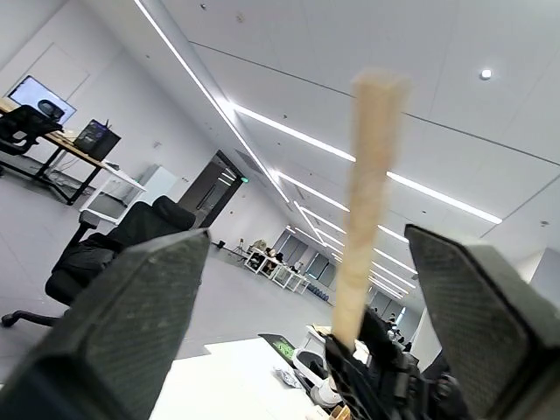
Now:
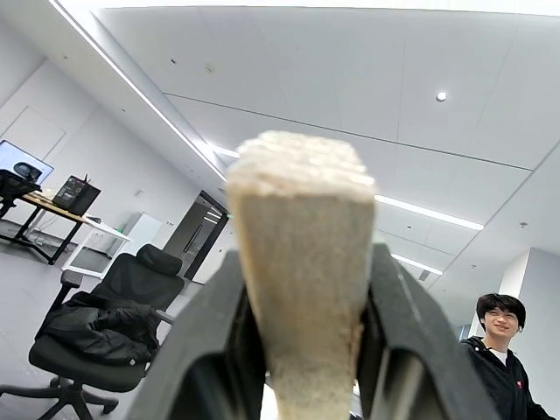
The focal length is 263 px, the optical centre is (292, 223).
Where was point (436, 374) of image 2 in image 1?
on the gripper
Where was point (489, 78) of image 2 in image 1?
[539, 62]
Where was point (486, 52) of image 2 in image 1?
[540, 32]
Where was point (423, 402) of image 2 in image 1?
on the gripper
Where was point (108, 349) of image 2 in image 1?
hidden
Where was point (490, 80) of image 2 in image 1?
[540, 65]
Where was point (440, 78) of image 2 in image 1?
[487, 54]
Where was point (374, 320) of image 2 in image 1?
on the gripper
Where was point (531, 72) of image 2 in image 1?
out of view
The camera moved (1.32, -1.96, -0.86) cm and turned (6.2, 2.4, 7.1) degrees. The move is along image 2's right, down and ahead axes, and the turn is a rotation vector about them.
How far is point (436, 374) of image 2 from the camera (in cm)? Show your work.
Match in image 1: it moves with the camera, so can't triangulate
Depth ~ 4.7 cm
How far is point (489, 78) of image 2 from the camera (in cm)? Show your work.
Match in image 1: (539, 62)
Lens distortion: too large to triangulate
Depth ~ 155.7 cm
